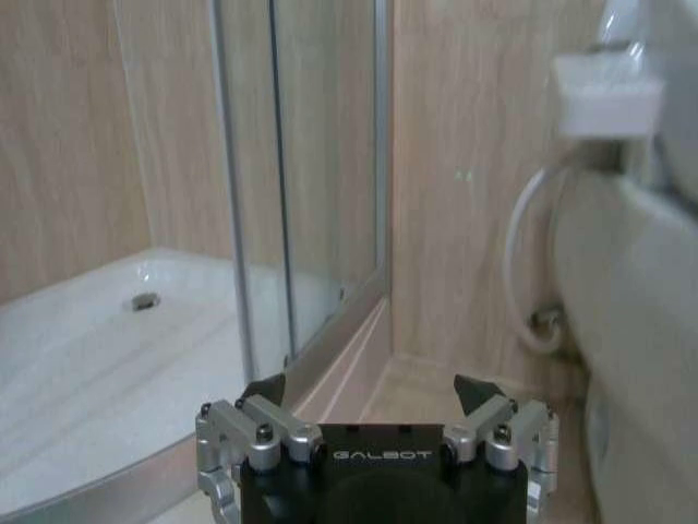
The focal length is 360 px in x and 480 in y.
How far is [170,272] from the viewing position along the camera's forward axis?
1075 millimetres

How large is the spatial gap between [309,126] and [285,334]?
0.249 m

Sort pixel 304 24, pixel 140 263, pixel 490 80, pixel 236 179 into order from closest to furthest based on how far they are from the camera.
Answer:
pixel 236 179, pixel 304 24, pixel 490 80, pixel 140 263

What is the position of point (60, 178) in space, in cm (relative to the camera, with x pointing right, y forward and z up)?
(-78.0, 93.7, 17.8)

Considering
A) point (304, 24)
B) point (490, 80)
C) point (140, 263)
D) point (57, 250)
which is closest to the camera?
point (304, 24)

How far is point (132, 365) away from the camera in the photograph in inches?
29.43

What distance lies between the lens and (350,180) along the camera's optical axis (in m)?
0.687

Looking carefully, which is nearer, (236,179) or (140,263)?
(236,179)

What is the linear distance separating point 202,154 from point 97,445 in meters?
0.581

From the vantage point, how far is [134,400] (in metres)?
0.660

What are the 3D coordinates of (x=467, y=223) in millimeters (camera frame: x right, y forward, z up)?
(236, 723, 68)

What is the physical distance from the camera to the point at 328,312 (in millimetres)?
668

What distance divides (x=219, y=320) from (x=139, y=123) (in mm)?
526

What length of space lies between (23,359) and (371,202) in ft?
2.649

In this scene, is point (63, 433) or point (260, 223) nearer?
point (260, 223)

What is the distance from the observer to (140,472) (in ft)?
1.313

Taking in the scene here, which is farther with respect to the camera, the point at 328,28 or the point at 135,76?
the point at 135,76

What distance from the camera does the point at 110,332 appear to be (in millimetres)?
849

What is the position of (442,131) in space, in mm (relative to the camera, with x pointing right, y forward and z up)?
(179, 701, 202)

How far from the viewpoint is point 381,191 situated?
0.774 metres

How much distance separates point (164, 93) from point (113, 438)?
68.6 centimetres

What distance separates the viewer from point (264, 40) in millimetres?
452

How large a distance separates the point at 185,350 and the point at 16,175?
55.1 cm
